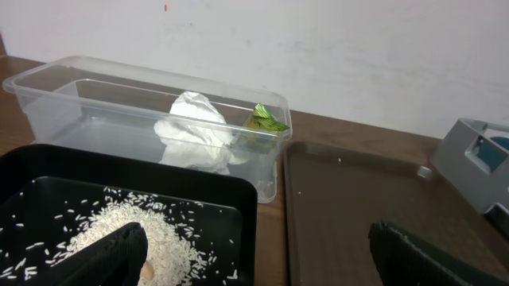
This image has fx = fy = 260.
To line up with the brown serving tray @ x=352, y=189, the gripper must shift right.
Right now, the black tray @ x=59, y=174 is 31.9cm from the gripper tips.
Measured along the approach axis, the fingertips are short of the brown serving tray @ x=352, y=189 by 26.1cm.
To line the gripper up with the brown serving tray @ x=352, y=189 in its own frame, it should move 15.1cm to the right and 17.0cm down.
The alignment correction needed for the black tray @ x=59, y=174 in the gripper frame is 23.8cm to the left and 9.7cm down.
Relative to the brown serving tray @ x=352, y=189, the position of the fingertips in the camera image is lower.
